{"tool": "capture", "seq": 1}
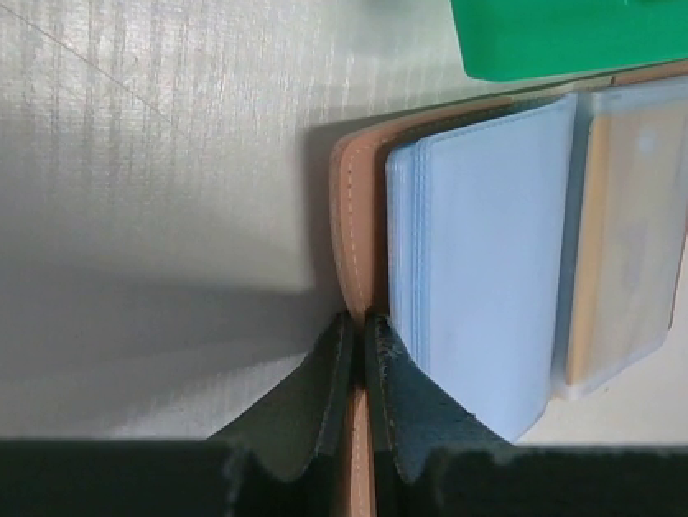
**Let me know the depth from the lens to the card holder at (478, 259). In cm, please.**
15.5 cm

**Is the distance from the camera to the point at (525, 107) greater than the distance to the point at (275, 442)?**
yes

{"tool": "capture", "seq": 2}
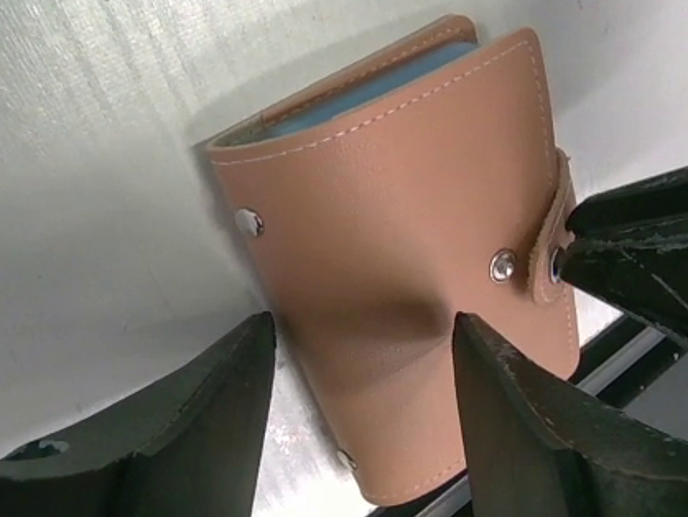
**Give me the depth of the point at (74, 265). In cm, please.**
12.3 cm

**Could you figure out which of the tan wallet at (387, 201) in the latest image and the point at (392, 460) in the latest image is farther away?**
the point at (392, 460) in the latest image

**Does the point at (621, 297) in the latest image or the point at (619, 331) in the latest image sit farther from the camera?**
the point at (619, 331) in the latest image

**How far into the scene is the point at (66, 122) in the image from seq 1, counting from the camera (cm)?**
10.2 cm

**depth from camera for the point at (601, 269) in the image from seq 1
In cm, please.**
19.2 cm

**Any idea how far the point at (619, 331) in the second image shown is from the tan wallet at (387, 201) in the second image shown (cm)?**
13.2 cm

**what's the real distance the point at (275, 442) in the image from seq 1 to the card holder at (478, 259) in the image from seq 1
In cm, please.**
9.0 cm

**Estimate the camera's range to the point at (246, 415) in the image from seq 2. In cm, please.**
11.9 cm

